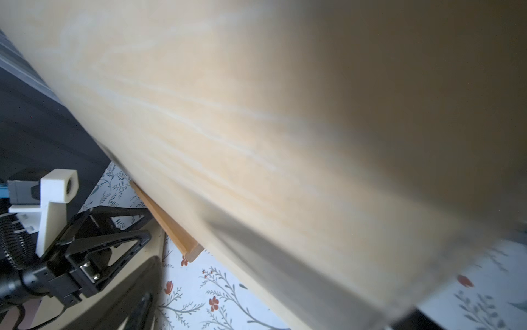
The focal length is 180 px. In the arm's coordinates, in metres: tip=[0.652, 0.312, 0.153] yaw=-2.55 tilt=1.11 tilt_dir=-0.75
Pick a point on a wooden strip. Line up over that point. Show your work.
Wooden strip: at (193, 249)
Where the gripper would land: (308, 283)
Gap right in the picture ≈ -0.140 m
Gap up in the picture ≈ 0.036 m
Picture right, in the arm's axes = (cos(yaw), sin(yaw)) = (cos(-2.55), sin(-2.55)) = (-0.830, -0.558)
Picture up, in the arm's axes = (-sin(yaw), cos(yaw)) = (0.558, -0.830)
Move = gap right * picture right + gap up * picture up = -0.140 * (-0.830, -0.558) + 0.036 * (0.558, -0.830) = (0.136, 0.048) m
New position = tip + move = (0.652, 0.312) + (0.136, 0.048) = (0.788, 0.360) m
Distance to move = sqrt(0.136^2 + 0.048^2) = 0.144 m
Already lined up (within 0.02 m)? 0.144 >= 0.02, so no
